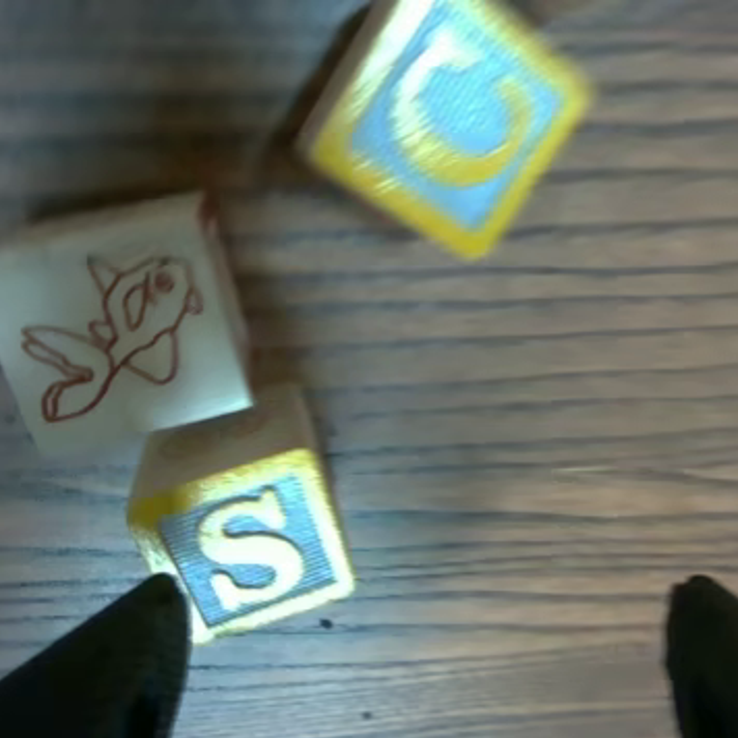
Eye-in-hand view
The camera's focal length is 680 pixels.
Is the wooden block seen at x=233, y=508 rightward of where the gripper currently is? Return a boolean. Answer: False
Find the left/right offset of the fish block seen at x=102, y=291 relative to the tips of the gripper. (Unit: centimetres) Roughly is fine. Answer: 4 centimetres to the left
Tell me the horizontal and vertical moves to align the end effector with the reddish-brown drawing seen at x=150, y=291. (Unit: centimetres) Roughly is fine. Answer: 4 centimetres to the left, 4 centimetres up
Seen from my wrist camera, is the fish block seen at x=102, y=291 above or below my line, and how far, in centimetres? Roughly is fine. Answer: 4 centimetres up
